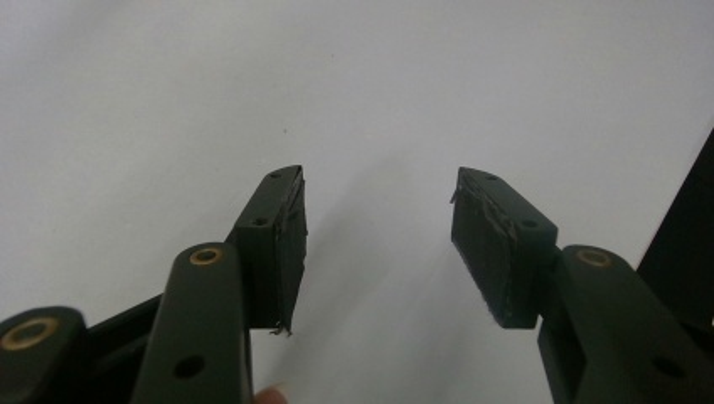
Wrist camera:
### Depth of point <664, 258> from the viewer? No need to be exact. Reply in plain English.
Estimated at 14 cm.

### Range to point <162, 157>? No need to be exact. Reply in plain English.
Estimated at 14 cm.

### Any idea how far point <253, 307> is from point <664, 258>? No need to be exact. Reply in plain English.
Estimated: 15 cm.

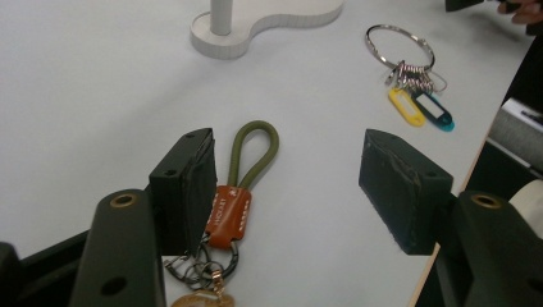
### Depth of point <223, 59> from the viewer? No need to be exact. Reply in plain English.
Estimated at 27 cm.

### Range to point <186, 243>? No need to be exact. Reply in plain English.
Estimated at 8 cm.

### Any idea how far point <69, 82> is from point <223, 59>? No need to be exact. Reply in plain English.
Estimated: 13 cm.

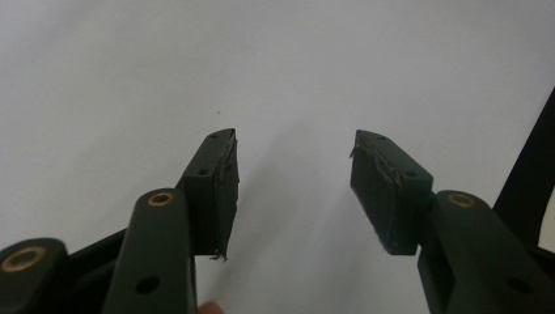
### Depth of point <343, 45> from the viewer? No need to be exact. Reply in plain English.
Estimated at 16 cm.

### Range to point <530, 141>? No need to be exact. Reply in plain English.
Estimated at 15 cm.

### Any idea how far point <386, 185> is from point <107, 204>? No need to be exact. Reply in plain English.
Estimated: 12 cm.

